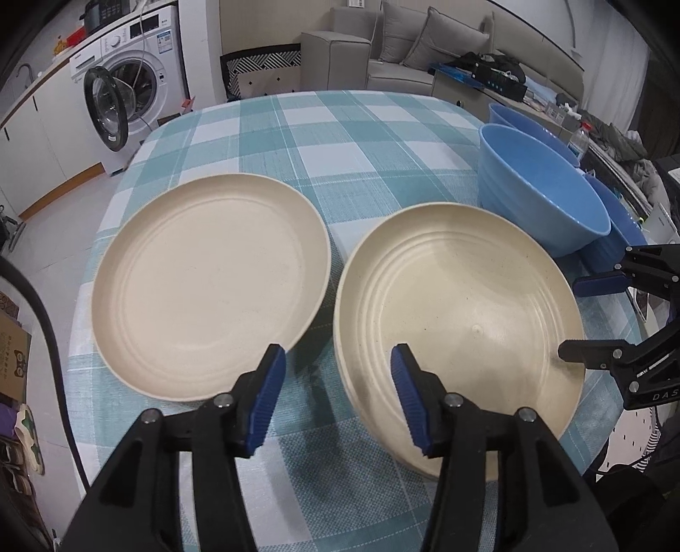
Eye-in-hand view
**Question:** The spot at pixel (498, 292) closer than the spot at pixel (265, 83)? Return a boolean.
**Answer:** true

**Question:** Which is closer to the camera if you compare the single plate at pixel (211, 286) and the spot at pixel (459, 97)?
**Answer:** the single plate at pixel (211, 286)

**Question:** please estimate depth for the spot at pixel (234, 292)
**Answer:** 0.179 metres

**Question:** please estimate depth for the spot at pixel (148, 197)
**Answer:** 0.234 metres

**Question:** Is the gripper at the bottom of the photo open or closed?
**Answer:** It is open.

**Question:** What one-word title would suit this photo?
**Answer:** Tableware

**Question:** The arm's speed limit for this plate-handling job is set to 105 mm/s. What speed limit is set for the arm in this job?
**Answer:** The arm's speed limit is set to 105 mm/s.

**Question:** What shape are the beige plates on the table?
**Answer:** The beige plates are round.

